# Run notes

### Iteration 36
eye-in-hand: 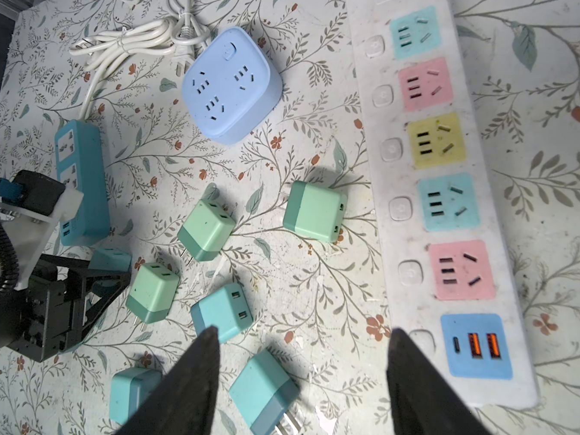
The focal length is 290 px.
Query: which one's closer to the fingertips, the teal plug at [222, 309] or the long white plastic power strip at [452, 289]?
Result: The long white plastic power strip
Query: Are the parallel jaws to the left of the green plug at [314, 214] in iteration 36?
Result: Yes
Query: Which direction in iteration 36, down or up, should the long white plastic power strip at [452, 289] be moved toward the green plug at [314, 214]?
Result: Up

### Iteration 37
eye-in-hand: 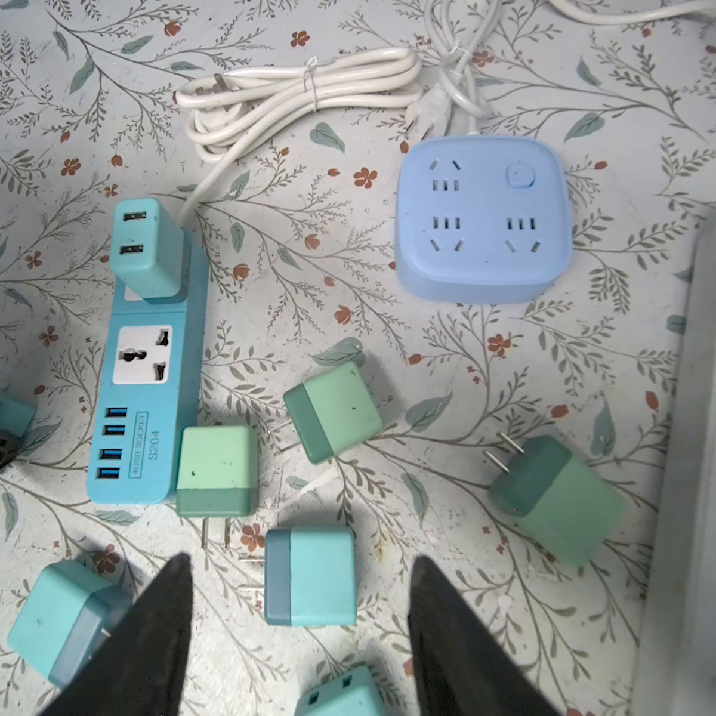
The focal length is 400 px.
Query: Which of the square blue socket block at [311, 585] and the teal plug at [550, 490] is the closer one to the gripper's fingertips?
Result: The square blue socket block
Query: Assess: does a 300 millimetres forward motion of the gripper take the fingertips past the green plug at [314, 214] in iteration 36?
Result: Yes
